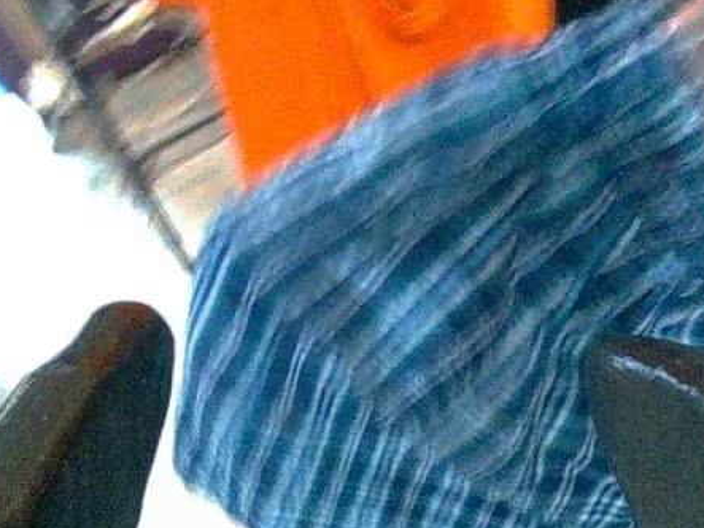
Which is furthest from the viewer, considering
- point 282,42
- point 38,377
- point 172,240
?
point 172,240

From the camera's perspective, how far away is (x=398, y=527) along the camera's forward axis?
30.7 cm

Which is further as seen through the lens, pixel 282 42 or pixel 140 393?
pixel 282 42

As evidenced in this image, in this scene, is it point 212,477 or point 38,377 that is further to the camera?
point 212,477

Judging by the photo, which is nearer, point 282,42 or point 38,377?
point 38,377

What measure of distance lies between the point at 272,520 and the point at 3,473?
0.868 feet

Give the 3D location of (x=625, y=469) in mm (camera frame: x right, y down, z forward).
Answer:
(39, 30, 92)

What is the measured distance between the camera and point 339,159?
17.9 cm

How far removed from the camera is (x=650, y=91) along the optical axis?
0.506ft

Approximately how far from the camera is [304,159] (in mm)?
186

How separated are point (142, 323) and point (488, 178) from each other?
0.113 metres

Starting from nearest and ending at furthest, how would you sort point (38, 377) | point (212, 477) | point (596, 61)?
point (38, 377) < point (596, 61) < point (212, 477)

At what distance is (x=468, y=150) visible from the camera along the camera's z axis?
0.168 meters

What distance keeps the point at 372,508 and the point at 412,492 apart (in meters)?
0.020

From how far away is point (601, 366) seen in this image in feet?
0.324

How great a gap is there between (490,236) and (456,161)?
2.8 centimetres

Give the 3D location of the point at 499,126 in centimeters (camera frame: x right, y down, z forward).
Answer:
(3.7, -3.4, 16.4)

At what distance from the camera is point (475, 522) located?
307 mm

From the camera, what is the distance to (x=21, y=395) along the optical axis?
2.78 inches

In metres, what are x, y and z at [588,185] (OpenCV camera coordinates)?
(0.063, -0.021, 0.175)

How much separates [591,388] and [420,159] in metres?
0.085

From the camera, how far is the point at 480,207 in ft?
0.595
